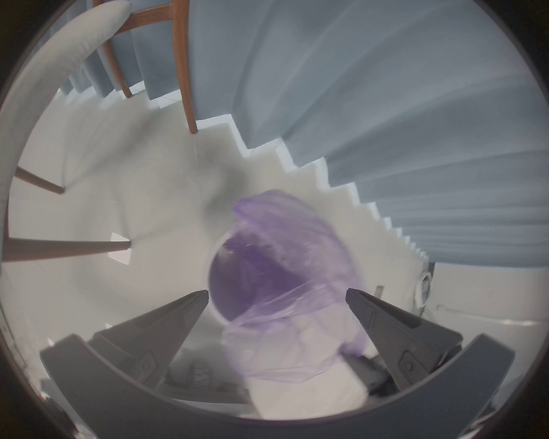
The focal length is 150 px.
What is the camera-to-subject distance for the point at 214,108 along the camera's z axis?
0.368m

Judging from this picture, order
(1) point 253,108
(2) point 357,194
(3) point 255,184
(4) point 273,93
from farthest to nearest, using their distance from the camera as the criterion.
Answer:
(2) point 357,194, (3) point 255,184, (1) point 253,108, (4) point 273,93

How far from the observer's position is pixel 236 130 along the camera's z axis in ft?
1.544

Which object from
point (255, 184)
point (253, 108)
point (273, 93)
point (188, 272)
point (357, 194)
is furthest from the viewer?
point (357, 194)

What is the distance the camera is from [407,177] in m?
0.401

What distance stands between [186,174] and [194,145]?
10.4 cm

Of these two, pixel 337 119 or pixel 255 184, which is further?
pixel 255 184

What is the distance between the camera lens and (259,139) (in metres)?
0.414

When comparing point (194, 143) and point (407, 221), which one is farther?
point (407, 221)

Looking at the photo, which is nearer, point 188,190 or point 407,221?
point 188,190

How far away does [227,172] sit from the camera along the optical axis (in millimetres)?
459

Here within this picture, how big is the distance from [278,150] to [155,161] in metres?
0.427

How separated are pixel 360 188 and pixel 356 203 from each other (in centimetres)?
9.7

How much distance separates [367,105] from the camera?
204 millimetres

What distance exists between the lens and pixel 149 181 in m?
0.359

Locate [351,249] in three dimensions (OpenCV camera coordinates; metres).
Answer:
(0.372, 0.144, 0.667)

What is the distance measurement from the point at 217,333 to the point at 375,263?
0.867 meters

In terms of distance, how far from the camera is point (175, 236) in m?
0.389

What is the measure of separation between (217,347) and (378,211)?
959mm

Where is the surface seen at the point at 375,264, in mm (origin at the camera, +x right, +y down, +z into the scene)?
(585, 259, 743)

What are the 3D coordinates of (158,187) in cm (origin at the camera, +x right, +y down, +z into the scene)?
(-35.2, -9.7, 37.2)

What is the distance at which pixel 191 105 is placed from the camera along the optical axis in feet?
0.943

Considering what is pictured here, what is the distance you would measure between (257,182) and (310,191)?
0.223 meters
